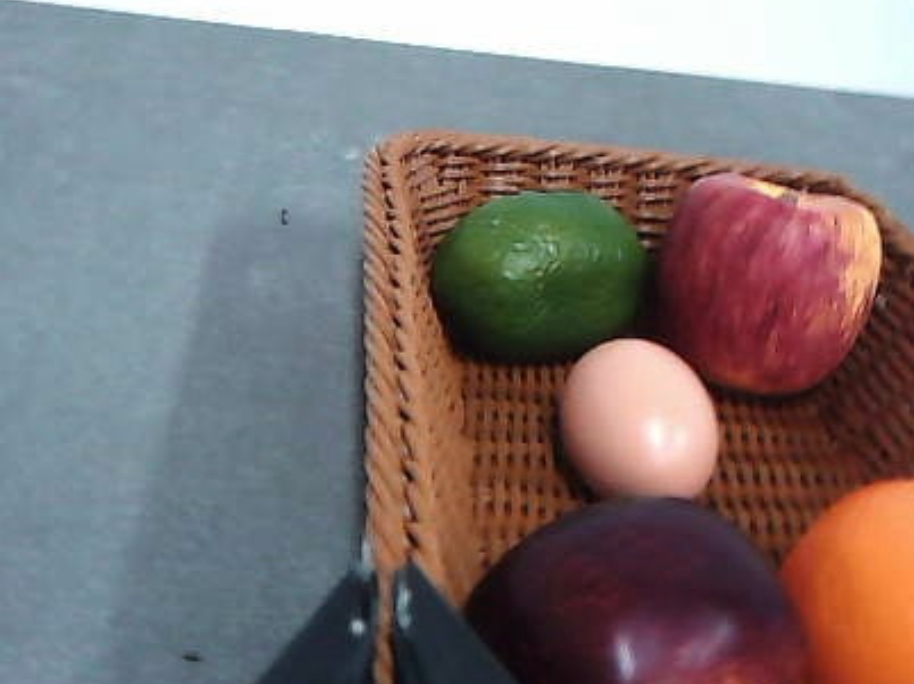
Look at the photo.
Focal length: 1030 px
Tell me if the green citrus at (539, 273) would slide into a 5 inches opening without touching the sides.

yes

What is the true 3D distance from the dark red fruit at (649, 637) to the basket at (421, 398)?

3.3 inches

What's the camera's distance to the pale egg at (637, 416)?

11.3 inches

